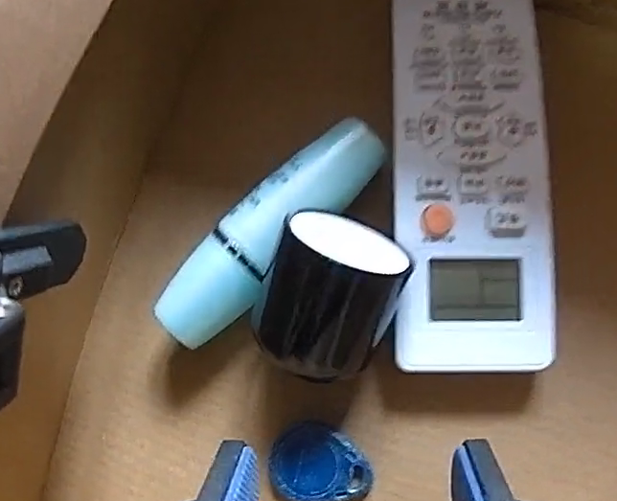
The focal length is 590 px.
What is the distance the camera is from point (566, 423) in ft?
0.544

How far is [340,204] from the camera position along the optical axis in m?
0.180

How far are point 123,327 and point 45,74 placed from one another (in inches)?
3.83

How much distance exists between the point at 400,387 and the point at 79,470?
121 mm

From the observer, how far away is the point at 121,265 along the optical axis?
20.9 centimetres

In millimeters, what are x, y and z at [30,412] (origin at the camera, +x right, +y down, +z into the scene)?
(-96, 53, 180)

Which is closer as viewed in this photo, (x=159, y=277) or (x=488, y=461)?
(x=488, y=461)

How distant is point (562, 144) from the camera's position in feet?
0.609

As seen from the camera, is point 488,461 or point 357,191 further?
point 357,191

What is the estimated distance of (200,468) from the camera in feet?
0.615

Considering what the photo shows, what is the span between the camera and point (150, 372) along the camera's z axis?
19.8 cm

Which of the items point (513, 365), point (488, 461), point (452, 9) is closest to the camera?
point (488, 461)

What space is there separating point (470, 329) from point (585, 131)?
0.082m

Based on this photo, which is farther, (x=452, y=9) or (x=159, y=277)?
(x=159, y=277)

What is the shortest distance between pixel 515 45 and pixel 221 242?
11.2 centimetres

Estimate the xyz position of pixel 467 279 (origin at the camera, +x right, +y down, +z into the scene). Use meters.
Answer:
(0.046, 0.008, 0.168)

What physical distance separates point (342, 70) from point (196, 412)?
13.0 cm

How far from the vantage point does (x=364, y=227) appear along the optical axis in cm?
17.6

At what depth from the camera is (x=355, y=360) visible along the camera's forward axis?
0.160 m

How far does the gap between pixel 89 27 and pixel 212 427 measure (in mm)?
130

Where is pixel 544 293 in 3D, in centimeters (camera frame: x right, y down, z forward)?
(6.8, 1.2, 16.3)

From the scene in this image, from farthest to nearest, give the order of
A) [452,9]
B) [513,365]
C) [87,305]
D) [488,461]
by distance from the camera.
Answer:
[87,305] > [452,9] > [513,365] > [488,461]

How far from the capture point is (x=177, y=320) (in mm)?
177
